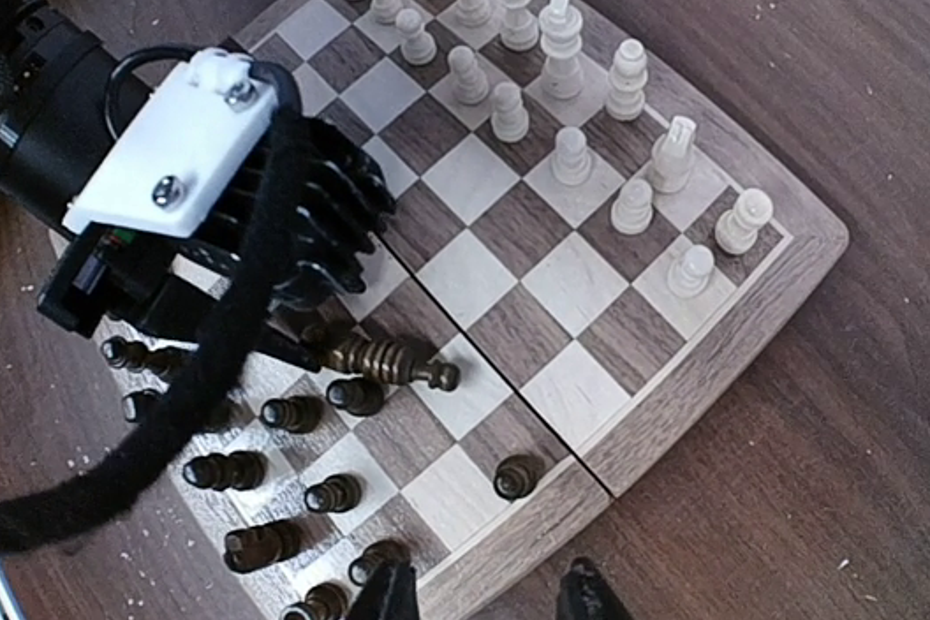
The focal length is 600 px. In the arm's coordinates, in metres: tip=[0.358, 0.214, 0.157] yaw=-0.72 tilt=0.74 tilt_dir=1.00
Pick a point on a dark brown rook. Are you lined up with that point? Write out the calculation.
Dark brown rook: at (252, 548)
Spot straight below the gripper: (529, 515)
Gap right in the image ≈ -0.096 m
Gap up in the image ≈ -0.014 m
Image right, in the arm's axes = (cos(yaw), sin(yaw)) = (cos(-0.72), sin(-0.72)) = (0.752, -0.659)
Image up, in the arm's axes = (-sin(yaw), cos(yaw)) = (0.659, 0.752)
Move = gap right × image right + gap up × image up = -0.096 × (0.752, -0.659) + (-0.014) × (0.659, 0.752) = (-0.081, 0.053) m
Goal = tip + move = (0.358, 0.214) + (-0.081, 0.053) = (0.277, 0.267) m
Length of the move = √((-0.081)² + 0.053²) = 0.097 m
Lined up (within 0.02 m)? 0.097 ≥ 0.02, so no
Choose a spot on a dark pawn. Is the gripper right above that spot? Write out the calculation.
Dark pawn: at (323, 606)
Spot straight below the gripper: (529, 515)
Gap right in the image ≈ -0.076 m
Gap up in the image ≈ -0.038 m
Image right, in the arm's axes = (cos(yaw), sin(yaw)) = (cos(-0.72), sin(-0.72)) = (0.752, -0.659)
Image up, in the arm's axes = (-sin(yaw), cos(yaw)) = (0.659, 0.752)
Move = gap right × image right + gap up × image up = -0.076 × (0.752, -0.659) + (-0.038) × (0.659, 0.752) = (-0.082, 0.022) m
Goal = tip + move = (0.358, 0.214) + (-0.082, 0.022) = (0.276, 0.236) m
Length of the move = √((-0.082)² + 0.022²) = 0.085 m
Lined up (within 0.02 m)? 0.085 ≥ 0.02, so no
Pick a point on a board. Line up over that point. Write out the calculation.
Board: at (499, 263)
Spot straight below the gripper: (529, 515)
Gap right in the image ≈ -0.009 m
Gap up in the image ≈ 0.096 m
Image right, in the arm's axes = (cos(yaw), sin(yaw)) = (cos(-0.72), sin(-0.72)) = (0.752, -0.659)
Image up, in the arm's axes = (-sin(yaw), cos(yaw)) = (0.659, 0.752)
Move = gap right × image right + gap up × image up = -0.009 × (0.752, -0.659) + 0.096 × (0.659, 0.752) = (0.056, 0.078) m
Goal = tip + move = (0.358, 0.214) + (0.056, 0.078) = (0.414, 0.292) m
Length of the move = √(0.056² + 0.078²) = 0.096 m
Lined up before the move (within 0.02 m)? 0.096 ≥ 0.02, so no
